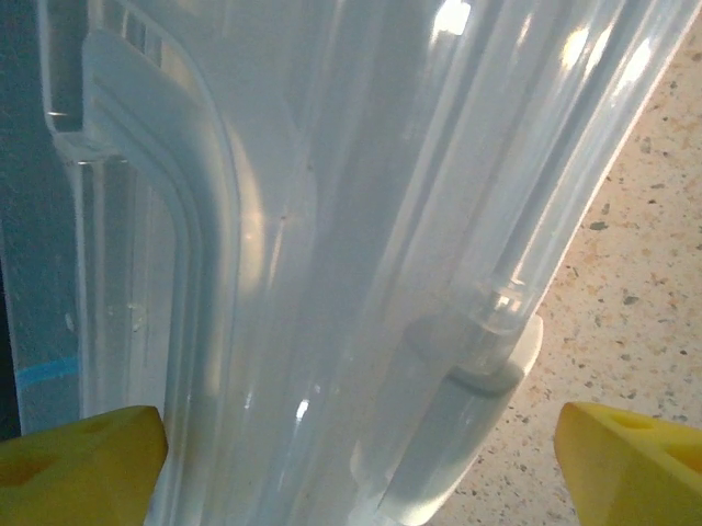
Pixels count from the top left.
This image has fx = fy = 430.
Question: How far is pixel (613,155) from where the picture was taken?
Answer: Measured from the camera, pixel (613,155) is 0.13 m away.

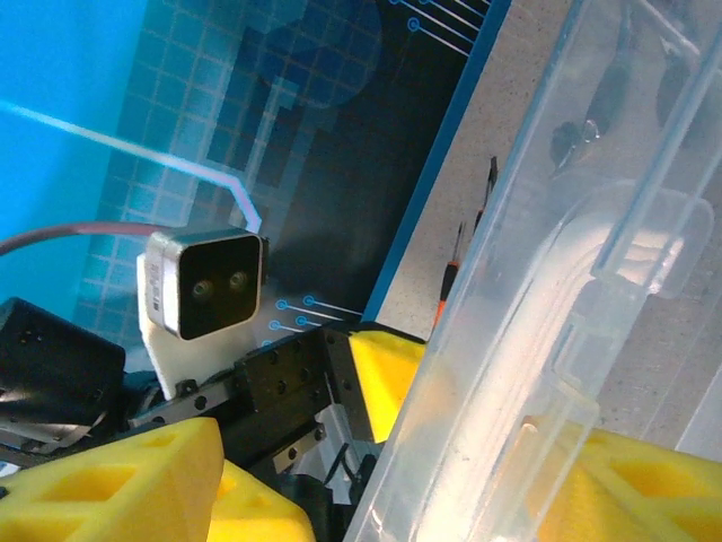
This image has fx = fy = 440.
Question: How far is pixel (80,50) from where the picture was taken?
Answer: Measured from the camera, pixel (80,50) is 0.52 m away.

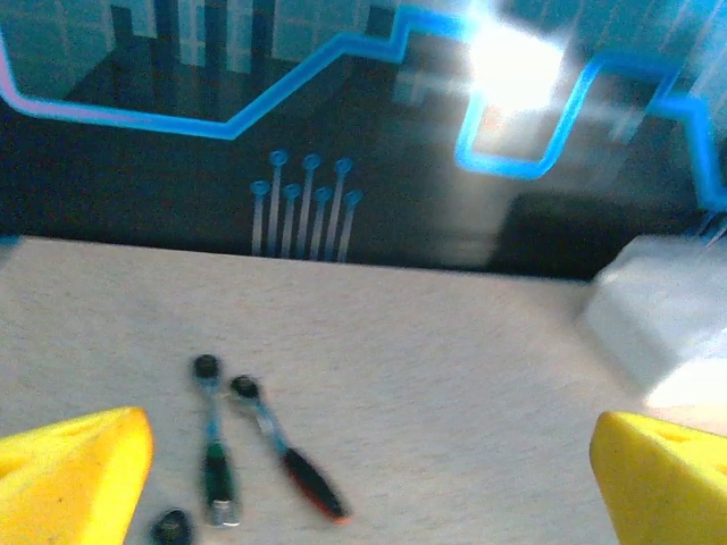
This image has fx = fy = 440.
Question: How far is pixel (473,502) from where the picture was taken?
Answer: Measured from the camera, pixel (473,502) is 0.35 m away.

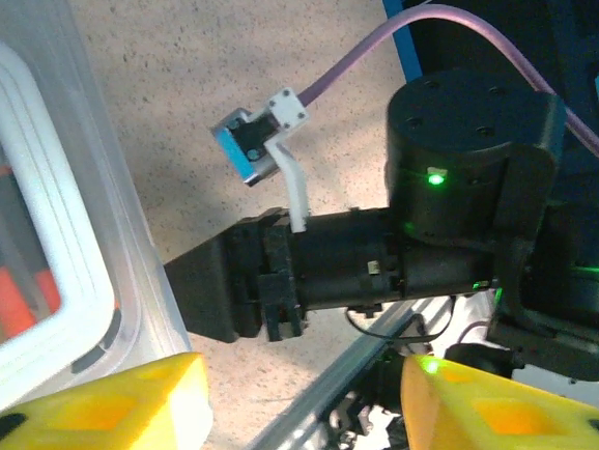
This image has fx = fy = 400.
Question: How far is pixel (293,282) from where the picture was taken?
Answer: Measured from the camera, pixel (293,282) is 0.21 m away.

